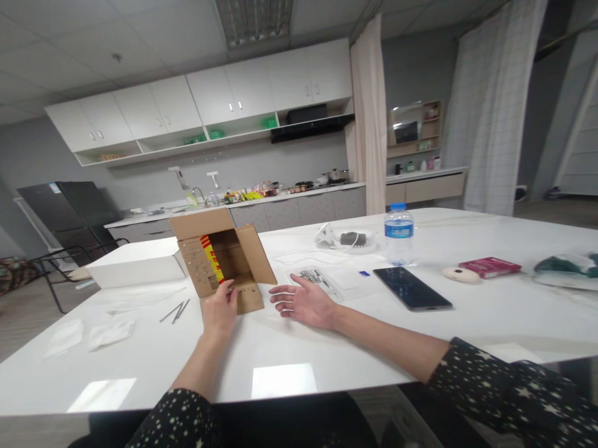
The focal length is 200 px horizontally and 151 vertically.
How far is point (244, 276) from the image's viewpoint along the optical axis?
0.595 m

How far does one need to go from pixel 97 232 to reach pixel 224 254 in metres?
3.135

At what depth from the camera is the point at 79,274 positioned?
4.560 ft

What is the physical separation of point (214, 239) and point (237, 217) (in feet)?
5.856

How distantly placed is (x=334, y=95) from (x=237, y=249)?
7.751 ft

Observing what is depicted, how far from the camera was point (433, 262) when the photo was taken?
61.5cm

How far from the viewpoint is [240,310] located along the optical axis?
447mm

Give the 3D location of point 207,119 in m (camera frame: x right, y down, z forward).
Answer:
(-0.999, -1.526, 2.021)

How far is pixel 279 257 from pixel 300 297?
1.055ft

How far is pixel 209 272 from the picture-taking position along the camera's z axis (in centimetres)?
47.3

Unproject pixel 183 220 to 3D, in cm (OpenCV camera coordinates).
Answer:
(-29.0, -1.4, 45.0)

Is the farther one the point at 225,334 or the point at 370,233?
the point at 370,233

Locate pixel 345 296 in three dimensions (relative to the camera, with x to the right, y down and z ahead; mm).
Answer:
(106, 230, 488)

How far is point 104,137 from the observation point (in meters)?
1.892

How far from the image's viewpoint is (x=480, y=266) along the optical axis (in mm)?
553

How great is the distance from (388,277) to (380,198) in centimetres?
183.0

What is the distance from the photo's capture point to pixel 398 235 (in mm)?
560

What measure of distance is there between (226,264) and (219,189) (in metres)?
2.342

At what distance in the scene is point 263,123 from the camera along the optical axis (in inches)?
87.00
